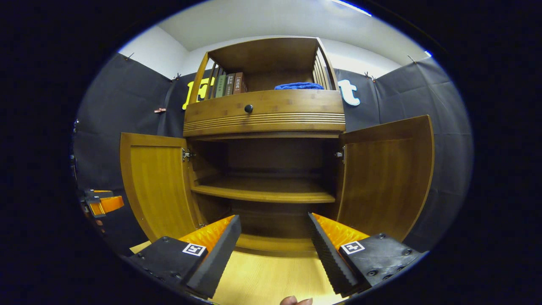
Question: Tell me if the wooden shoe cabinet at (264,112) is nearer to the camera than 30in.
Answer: Yes

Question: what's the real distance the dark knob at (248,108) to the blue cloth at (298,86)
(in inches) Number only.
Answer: 9.9

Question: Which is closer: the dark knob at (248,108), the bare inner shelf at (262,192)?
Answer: dark knob

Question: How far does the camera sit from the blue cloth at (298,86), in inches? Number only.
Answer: 18.0

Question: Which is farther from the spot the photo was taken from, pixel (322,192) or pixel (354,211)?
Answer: pixel (322,192)

